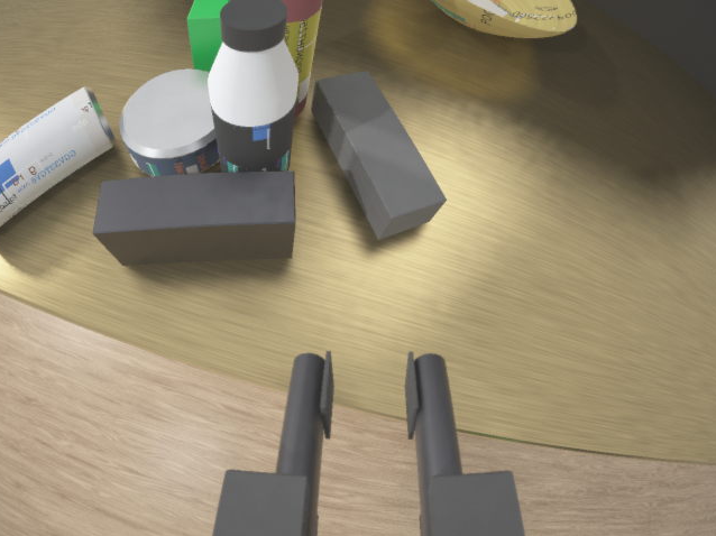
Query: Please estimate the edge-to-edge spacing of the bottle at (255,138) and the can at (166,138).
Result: 0.4 centimeters
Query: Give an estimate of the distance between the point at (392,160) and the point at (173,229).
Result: 14.4 centimeters
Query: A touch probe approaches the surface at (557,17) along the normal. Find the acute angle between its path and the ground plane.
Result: 40 deg
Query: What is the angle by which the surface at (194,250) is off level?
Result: 90 deg
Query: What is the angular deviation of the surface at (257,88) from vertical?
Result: 21 deg
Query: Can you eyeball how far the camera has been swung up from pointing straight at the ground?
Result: 23 deg
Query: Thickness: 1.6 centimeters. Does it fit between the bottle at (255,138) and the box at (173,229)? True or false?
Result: false
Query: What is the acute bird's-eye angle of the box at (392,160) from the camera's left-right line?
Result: 64 deg
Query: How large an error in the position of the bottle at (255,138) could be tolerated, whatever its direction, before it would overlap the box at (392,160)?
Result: 3.6 centimeters
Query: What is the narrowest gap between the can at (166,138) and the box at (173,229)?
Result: 2.8 centimeters
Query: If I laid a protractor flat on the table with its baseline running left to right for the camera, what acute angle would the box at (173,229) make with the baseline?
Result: 5 deg
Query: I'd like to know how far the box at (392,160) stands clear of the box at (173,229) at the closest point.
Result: 4.8 centimeters
